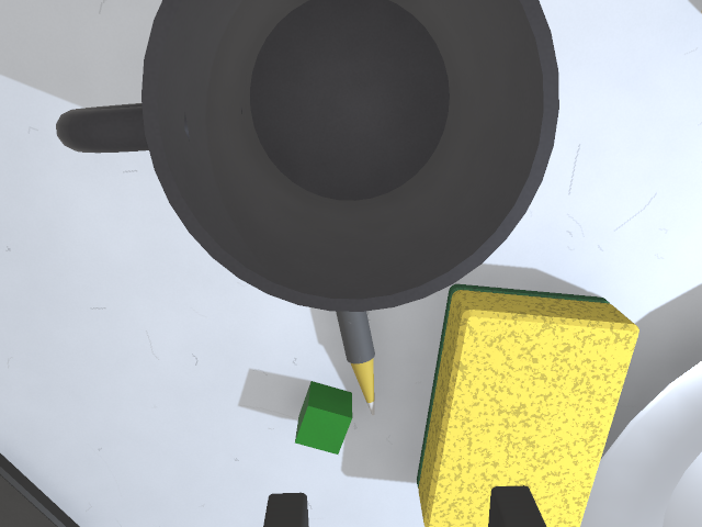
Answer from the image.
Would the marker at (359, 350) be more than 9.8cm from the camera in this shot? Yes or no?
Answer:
Yes
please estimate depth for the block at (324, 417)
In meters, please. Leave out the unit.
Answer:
0.225
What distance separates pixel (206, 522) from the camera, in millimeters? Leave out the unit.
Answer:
268
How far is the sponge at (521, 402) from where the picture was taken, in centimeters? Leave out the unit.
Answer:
21.1
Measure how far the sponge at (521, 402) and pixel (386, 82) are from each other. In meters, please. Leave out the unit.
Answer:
0.135
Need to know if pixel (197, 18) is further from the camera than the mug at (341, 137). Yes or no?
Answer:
No
